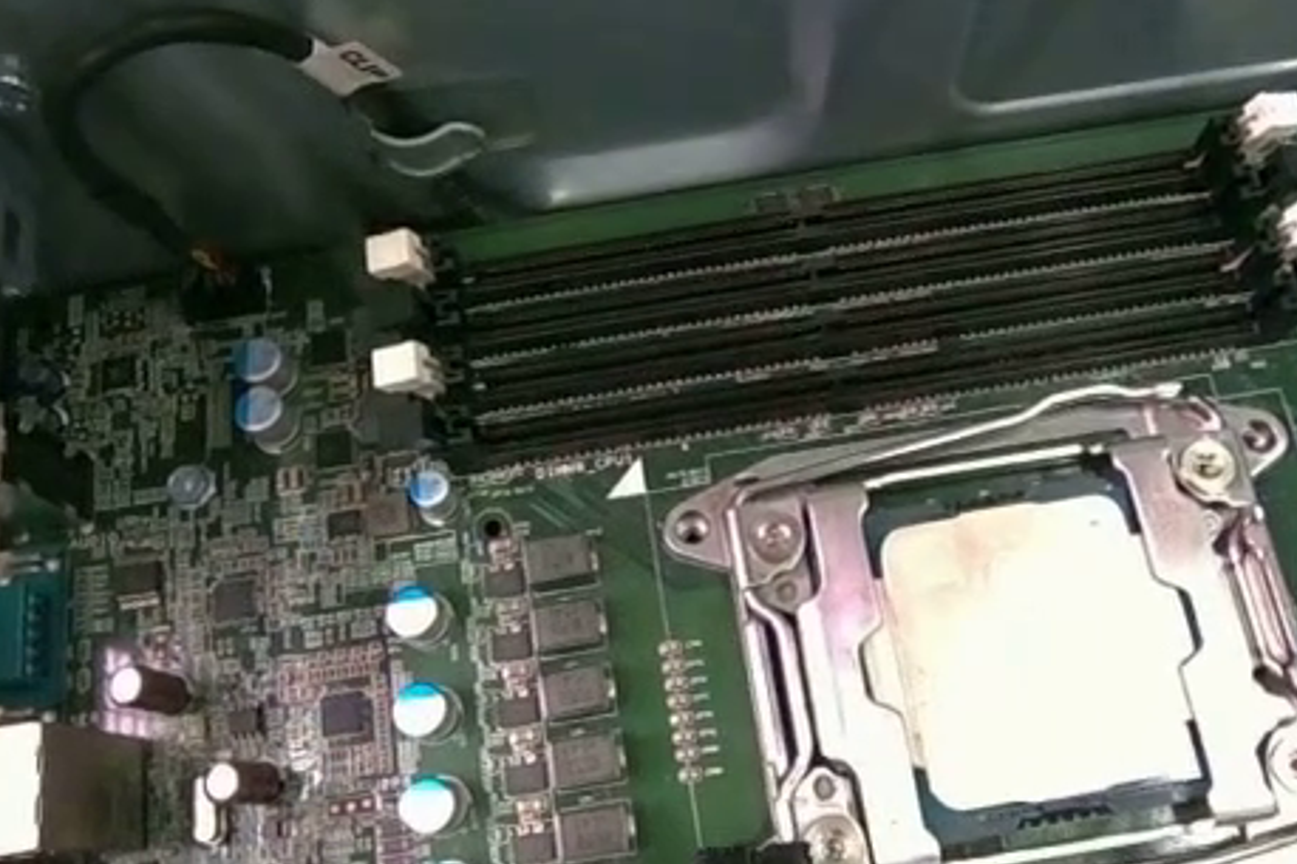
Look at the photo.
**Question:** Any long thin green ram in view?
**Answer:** no

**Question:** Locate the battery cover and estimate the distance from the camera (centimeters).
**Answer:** I'd need a view that shows the battery cover, and this one doesn't.

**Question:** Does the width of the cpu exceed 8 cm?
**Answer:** no

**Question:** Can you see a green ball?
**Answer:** no

